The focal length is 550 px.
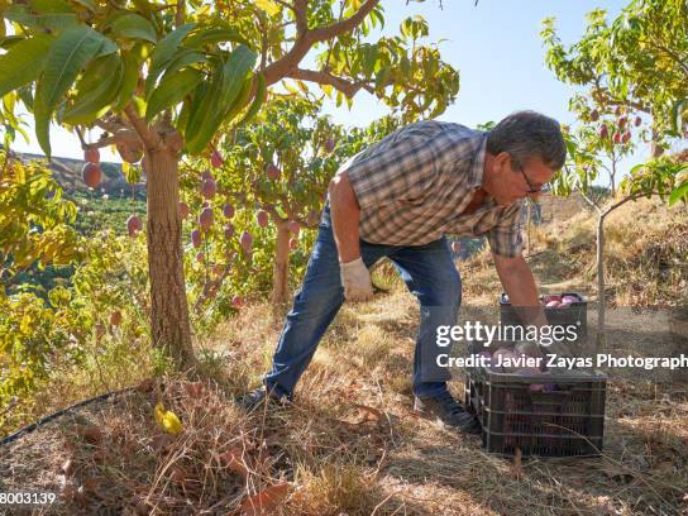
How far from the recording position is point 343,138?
5208 millimetres

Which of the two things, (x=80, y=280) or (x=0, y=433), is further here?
(x=80, y=280)

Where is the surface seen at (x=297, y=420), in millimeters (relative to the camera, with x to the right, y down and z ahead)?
(-187, 658, 2241)

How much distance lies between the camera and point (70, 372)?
3.26 metres

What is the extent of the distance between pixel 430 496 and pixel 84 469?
45.3 inches

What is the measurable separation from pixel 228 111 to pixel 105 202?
8.47m

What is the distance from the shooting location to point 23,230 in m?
3.16

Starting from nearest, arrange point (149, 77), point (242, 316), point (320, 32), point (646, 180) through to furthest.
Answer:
point (149, 77), point (320, 32), point (646, 180), point (242, 316)

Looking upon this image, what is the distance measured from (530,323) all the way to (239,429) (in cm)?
133

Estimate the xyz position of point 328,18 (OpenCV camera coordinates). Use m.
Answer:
(-0.09, -1.37, 3.15)

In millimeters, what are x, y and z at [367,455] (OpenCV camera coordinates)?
(88, 739, 2061)

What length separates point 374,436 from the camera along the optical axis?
225cm

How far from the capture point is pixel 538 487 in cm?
187

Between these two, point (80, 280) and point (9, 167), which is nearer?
point (9, 167)

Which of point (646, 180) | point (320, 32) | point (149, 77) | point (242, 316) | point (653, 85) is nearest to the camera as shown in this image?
point (149, 77)

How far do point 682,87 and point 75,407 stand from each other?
4132 millimetres

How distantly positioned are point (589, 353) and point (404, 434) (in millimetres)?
1763

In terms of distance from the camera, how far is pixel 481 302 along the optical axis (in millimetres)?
5723

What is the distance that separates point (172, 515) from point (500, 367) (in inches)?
50.5

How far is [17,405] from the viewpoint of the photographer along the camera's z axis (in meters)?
3.24

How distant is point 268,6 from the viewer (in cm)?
253

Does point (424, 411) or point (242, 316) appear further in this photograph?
point (242, 316)

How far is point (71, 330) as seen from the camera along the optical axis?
3979 mm
